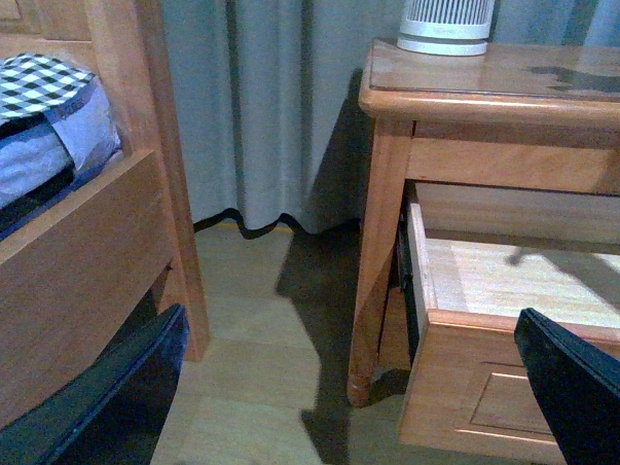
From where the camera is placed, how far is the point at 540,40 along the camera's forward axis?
0.72 m

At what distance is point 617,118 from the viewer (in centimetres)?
34.3

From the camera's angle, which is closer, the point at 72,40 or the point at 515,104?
the point at 515,104

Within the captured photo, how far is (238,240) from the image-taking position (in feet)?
3.40

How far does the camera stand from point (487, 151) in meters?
0.39

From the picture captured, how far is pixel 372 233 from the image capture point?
0.45m

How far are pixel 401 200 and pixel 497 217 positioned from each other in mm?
110

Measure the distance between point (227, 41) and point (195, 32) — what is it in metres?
0.07

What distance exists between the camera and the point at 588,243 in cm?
45.4

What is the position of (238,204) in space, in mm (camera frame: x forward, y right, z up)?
(1014, -177, 69)

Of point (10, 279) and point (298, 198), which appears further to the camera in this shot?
point (298, 198)

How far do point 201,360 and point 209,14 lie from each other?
25.58 inches

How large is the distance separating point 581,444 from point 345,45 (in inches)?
31.36

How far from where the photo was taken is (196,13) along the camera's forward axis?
0.78 m

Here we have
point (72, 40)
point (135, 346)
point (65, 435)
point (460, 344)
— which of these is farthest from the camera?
point (72, 40)

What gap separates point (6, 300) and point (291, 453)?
42.4 cm

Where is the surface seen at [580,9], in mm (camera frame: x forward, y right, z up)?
(699, 465, 382)

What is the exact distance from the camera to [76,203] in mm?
374

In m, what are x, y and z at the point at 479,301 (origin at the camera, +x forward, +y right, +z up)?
(0.376, 0.157, -0.064)

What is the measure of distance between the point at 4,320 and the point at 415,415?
30.2 cm

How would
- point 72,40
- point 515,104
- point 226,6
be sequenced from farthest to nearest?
point 226,6 > point 72,40 > point 515,104

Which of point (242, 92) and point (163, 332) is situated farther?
point (242, 92)

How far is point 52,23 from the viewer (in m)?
0.44
